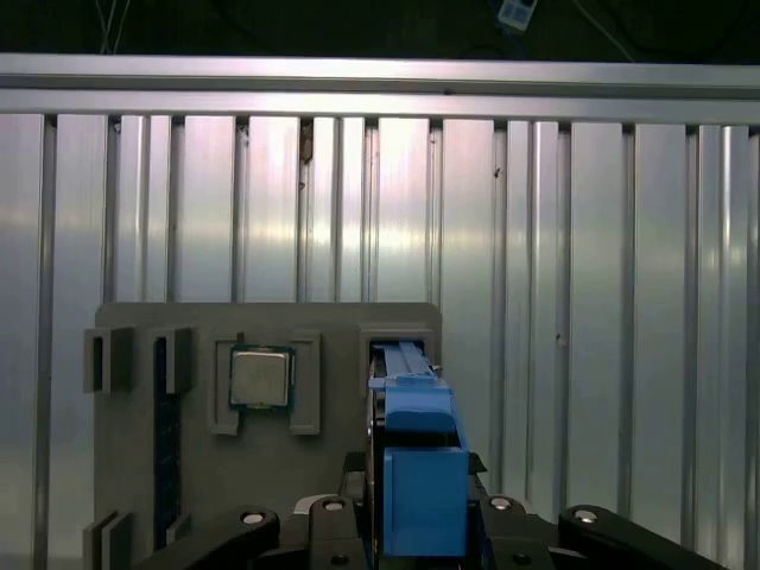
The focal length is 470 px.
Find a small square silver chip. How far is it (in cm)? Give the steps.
Pixel: (259, 382)
Endpoints: (232, 377), (289, 380)
Size in the image = √((289 − 232)² + (380 − 377)²) = 57 px
Real size ≈ 3.2 cm
Depth = focal length × real size ÷ size in the image = 470 × 3.2 ÷ 57 = 26.4 cm
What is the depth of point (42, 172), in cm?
28.9
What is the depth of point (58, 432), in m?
0.286
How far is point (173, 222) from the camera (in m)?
0.291
